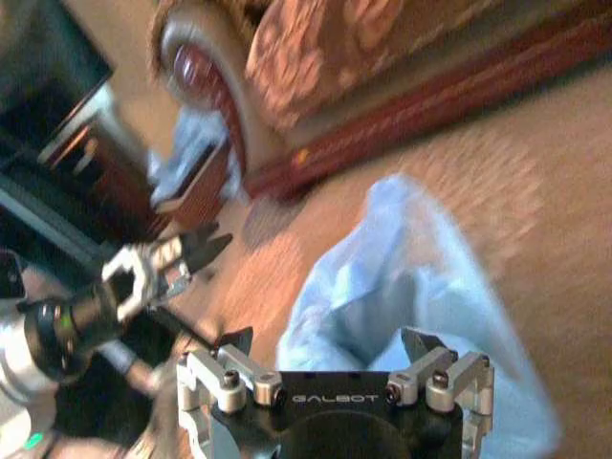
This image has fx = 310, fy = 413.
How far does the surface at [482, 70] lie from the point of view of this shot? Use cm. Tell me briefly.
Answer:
Approximately 69.5 cm.
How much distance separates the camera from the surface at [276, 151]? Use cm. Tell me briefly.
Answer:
Approximately 103.6 cm.
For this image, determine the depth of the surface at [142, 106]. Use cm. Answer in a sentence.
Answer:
I'd say 229.0 cm.
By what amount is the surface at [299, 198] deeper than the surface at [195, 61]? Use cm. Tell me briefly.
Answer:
Roughly 25.1 cm farther from the camera.
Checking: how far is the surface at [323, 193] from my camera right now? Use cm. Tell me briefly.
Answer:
Estimated at 110.0 cm.
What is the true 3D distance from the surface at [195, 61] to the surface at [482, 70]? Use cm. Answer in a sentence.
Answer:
It's about 77.6 cm.
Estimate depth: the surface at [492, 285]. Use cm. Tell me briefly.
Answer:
57.5 cm from the camera.
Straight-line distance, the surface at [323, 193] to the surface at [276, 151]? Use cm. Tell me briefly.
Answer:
~19.7 cm
